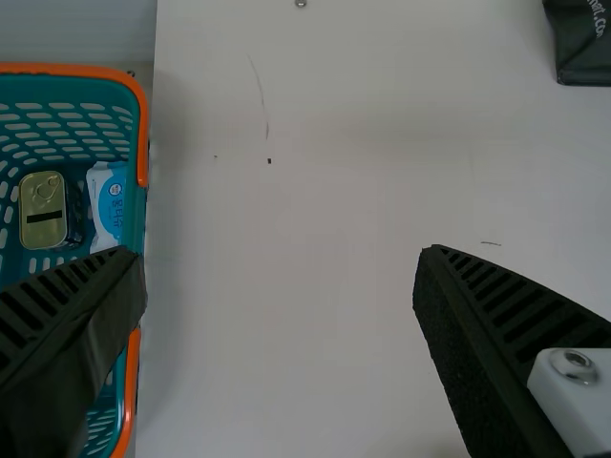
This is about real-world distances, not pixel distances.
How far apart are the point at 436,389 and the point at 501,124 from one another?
311 mm

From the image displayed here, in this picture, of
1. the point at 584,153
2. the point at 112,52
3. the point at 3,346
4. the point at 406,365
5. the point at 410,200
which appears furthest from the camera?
the point at 112,52

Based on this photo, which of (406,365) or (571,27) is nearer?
(406,365)

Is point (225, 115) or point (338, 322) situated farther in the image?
point (225, 115)

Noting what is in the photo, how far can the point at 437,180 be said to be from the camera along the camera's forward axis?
419mm

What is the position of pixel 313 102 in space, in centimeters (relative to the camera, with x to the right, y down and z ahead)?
(0.9, -13.9, 42.9)

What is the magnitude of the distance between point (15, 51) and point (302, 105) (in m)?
0.430

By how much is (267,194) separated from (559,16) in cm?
42.3

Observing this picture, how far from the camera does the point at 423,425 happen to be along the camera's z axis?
1.182ft

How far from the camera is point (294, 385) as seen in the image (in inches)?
14.16

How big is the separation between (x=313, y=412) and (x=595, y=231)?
1.216ft

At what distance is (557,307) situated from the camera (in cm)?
7.9

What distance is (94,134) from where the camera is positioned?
0.461m

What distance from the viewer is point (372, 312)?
0.381 meters

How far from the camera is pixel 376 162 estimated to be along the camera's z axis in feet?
1.371

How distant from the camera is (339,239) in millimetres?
395

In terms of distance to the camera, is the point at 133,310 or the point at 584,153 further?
the point at 584,153

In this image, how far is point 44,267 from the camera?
19.85 inches

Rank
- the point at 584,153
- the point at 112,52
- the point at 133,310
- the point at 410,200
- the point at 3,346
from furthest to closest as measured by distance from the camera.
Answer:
the point at 112,52
the point at 584,153
the point at 410,200
the point at 133,310
the point at 3,346

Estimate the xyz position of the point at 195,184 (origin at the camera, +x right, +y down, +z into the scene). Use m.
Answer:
(-0.118, -0.041, 0.398)

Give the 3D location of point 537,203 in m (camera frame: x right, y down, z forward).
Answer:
(0.264, -0.022, 0.421)

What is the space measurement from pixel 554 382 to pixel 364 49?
45.7 cm

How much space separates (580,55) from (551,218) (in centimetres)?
19.7
